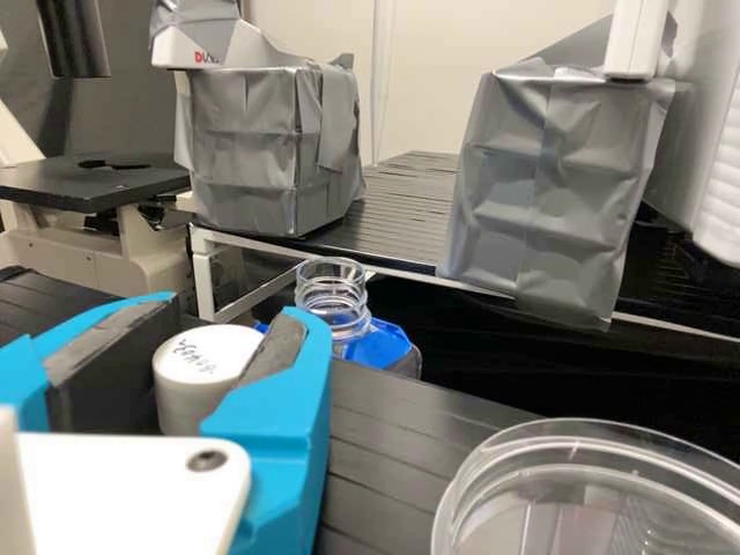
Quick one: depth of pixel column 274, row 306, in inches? Maybe 21.4 in.
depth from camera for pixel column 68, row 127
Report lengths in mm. Approximately 787 mm.
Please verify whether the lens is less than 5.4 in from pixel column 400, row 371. no
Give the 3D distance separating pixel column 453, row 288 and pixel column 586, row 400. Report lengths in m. Somewhere around 0.245 m.
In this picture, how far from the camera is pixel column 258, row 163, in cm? It's 34.6 cm away.
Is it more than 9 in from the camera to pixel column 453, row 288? yes
